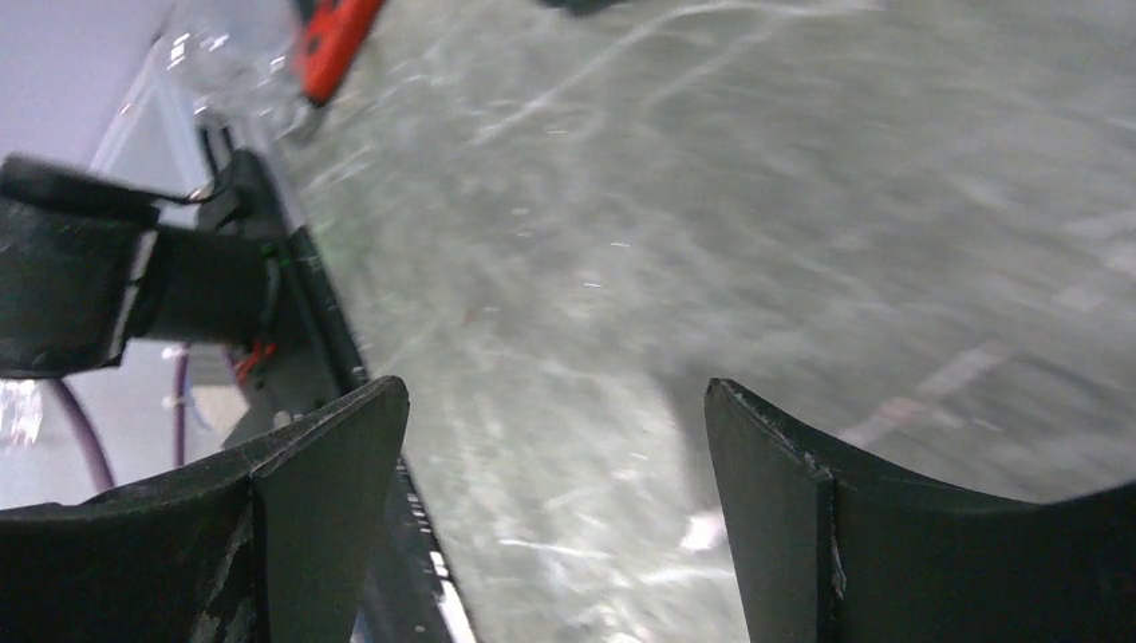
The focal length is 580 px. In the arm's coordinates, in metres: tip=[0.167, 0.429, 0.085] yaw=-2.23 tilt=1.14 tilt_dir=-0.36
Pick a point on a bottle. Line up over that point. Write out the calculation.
Bottle: at (231, 39)
Where the gripper would land: (670, 401)
Error right in the image: about -0.196 m
Error up in the image: about 0.178 m
Image right, in the arm's axes = (cos(yaw), sin(yaw)) = (cos(-2.23), sin(-2.23)) = (-0.612, -0.790)
Image up, in the arm's axes = (-sin(yaw), cos(yaw)) = (0.790, -0.612)
Move = error right * image right + error up * image up = -0.196 * (-0.612, -0.790) + 0.178 * (0.790, -0.612) = (0.261, 0.046) m
Target = tip + move = (0.167, 0.429) + (0.261, 0.046) = (0.428, 0.475) m
Length of the move = sqrt(0.261^2 + 0.046^2) = 0.265 m
Already lined up (within 0.02 m)? 0.265 >= 0.02, so no
